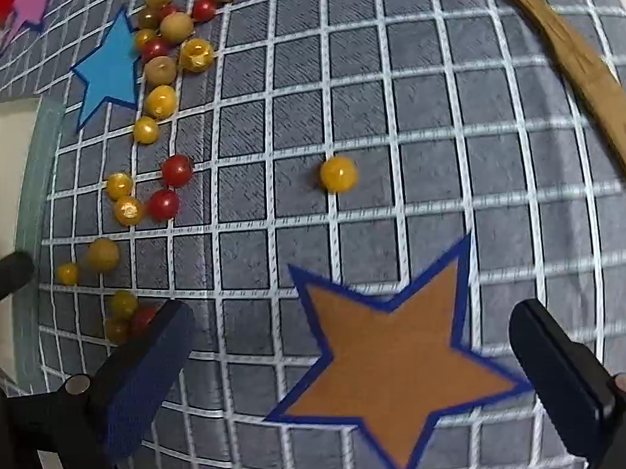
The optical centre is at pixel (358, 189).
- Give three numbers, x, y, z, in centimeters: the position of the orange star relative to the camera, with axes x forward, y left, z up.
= (20.2, -3.1, -9.9)
